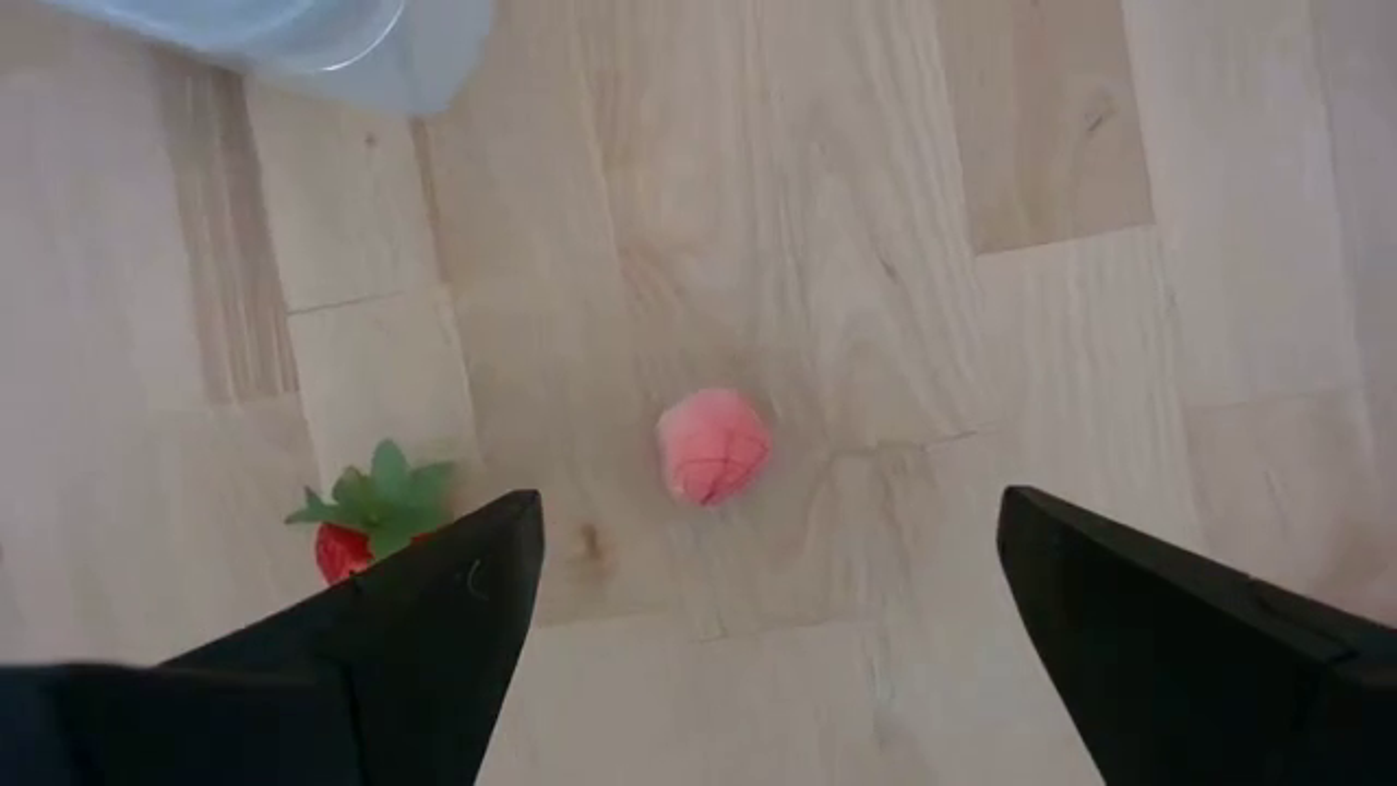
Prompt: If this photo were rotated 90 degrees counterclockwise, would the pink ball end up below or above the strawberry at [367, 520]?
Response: above

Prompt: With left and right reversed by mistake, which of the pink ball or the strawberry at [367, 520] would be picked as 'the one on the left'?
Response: the pink ball

